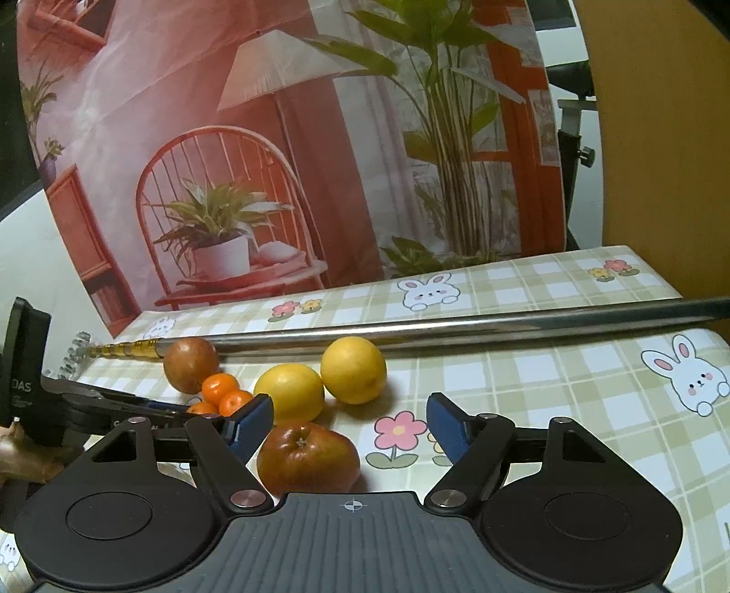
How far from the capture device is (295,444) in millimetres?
197

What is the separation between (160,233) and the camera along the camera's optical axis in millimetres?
684

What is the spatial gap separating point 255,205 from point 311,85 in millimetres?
260

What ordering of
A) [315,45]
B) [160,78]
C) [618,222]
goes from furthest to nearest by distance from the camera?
[160,78]
[315,45]
[618,222]

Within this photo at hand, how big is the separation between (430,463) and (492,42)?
25.21 inches

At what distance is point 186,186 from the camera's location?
0.620 metres

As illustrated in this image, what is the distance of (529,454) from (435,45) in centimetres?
62.1

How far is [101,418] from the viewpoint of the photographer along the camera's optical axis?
17.6 cm

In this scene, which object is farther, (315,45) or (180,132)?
(180,132)

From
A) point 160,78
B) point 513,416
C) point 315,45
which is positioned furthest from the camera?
point 160,78

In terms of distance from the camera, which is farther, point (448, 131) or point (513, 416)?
point (448, 131)

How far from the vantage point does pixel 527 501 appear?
0.052m

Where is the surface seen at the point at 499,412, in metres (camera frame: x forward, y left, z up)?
(0.237, -0.115, -0.072)

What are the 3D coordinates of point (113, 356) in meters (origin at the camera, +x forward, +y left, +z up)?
(0.502, 0.423, -0.069)

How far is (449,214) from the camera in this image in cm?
60.0

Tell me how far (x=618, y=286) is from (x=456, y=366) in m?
0.238

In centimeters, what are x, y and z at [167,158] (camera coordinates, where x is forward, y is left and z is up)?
(58.5, 38.3, 33.5)

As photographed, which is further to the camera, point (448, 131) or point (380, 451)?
point (448, 131)

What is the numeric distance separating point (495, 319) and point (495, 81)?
0.460m

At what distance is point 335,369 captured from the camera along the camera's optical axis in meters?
0.266

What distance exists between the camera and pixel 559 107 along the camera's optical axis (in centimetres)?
61.1

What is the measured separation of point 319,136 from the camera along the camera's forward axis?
1.806ft

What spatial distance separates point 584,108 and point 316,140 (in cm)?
65.3
